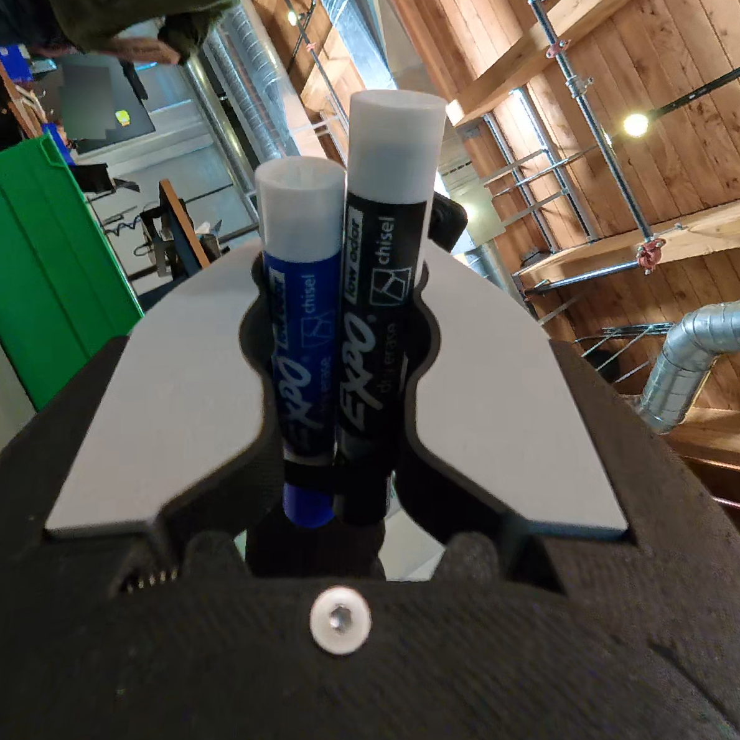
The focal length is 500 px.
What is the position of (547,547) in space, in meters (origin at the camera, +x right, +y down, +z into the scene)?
(0.021, 0.020, 0.067)

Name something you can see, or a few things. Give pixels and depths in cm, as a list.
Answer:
- black marker (380, 263): 9.9 cm
- blue marker (300, 335): 11.2 cm
- green bin (29, 263): 38.3 cm

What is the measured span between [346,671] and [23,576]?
38 mm

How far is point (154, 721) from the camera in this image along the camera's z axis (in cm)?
4.9

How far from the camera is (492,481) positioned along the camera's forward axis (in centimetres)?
7.2

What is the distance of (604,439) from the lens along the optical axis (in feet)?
0.257

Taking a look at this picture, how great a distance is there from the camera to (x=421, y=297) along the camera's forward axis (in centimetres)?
10.3

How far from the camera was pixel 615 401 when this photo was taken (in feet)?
0.275

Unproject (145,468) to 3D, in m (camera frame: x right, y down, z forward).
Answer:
(-0.031, 0.012, 0.072)

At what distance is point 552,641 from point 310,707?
0.024 meters

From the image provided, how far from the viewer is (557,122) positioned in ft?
9.780

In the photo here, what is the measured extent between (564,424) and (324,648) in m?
0.046

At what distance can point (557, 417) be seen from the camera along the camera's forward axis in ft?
0.266

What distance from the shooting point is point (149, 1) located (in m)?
1.201
